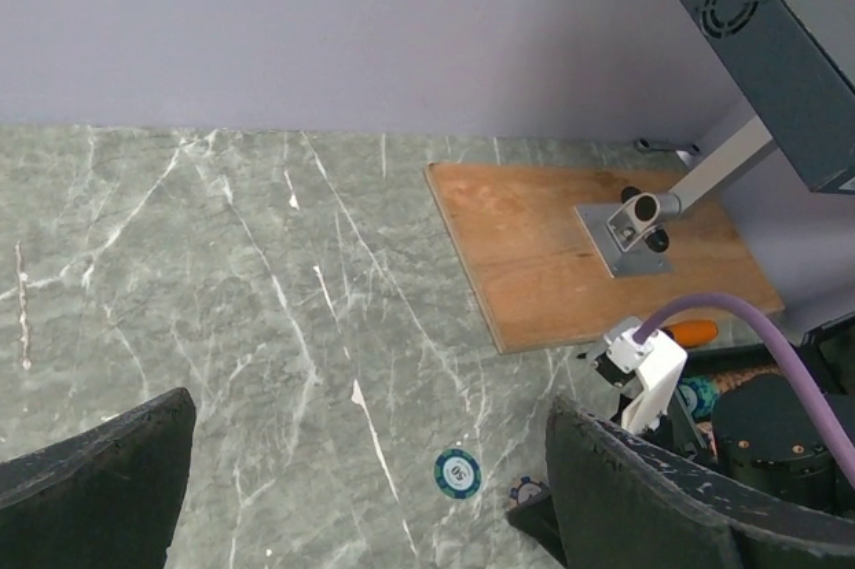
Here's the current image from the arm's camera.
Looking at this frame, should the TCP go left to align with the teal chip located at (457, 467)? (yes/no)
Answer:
No
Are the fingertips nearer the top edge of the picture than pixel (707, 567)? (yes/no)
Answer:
Yes
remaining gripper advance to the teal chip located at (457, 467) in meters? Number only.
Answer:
0.135
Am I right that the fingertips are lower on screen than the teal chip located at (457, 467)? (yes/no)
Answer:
No
